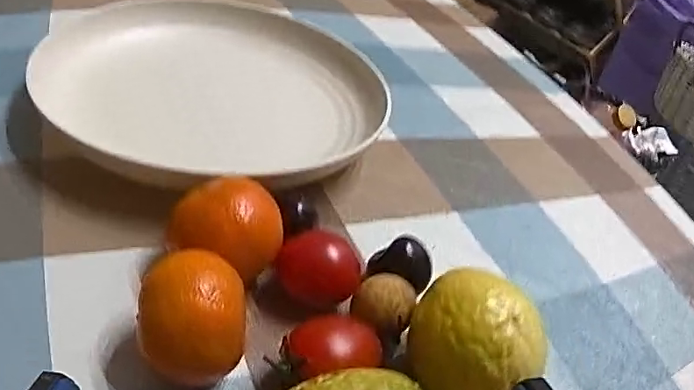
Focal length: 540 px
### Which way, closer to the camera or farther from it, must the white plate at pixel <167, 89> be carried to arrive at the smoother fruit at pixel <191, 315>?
Closer

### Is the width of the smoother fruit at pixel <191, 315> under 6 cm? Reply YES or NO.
YES

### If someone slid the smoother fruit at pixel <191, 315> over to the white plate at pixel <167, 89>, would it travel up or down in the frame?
Up

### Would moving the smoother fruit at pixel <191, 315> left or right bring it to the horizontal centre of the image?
Right

